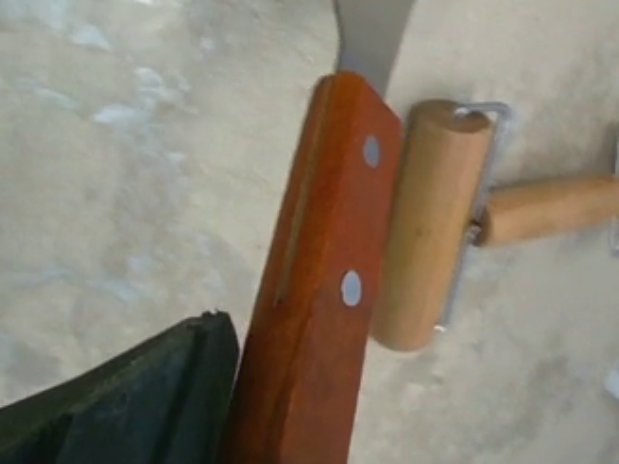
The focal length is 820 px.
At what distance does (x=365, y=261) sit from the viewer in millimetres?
150

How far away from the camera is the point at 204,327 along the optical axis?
0.13 m

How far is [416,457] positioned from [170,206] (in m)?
0.25

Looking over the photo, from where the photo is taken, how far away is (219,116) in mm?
268

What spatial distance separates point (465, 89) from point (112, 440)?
247 millimetres

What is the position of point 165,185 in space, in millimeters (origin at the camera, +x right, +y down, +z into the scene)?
(-44, -15, 272)

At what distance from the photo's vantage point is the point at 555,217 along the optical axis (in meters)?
0.36

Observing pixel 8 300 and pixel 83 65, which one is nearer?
pixel 83 65

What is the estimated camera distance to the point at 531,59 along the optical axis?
1.088 feet

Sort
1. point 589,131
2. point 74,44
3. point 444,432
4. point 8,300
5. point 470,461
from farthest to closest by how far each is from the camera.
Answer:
point 470,461
point 444,432
point 589,131
point 8,300
point 74,44

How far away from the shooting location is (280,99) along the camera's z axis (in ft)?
0.91

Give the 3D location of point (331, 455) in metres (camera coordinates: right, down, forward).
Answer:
(0.004, 0.036, 0.138)

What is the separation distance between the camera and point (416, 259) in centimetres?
32.3

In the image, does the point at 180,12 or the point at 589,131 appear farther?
the point at 589,131

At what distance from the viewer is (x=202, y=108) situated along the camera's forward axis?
26.3cm

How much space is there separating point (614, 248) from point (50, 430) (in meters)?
0.36

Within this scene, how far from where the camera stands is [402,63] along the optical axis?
0.968ft

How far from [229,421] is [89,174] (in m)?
0.14

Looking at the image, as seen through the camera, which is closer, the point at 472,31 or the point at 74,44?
the point at 74,44

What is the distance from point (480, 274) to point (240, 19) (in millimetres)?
200

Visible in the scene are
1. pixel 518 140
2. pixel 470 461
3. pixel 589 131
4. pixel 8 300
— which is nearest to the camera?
pixel 8 300

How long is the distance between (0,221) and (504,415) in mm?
345

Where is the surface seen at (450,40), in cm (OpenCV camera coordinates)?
(5.3, -7.2, 30.1)
